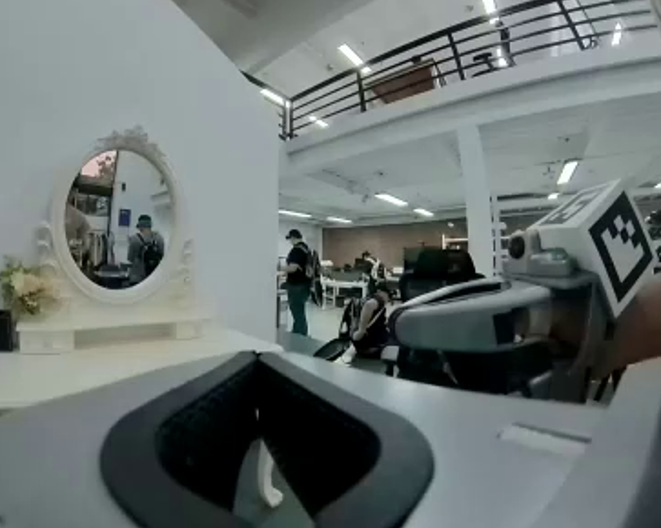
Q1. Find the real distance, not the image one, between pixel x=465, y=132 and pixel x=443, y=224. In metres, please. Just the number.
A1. 4.08

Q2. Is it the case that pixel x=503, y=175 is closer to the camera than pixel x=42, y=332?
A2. Nope.

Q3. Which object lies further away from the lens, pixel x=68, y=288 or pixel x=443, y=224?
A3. pixel x=443, y=224

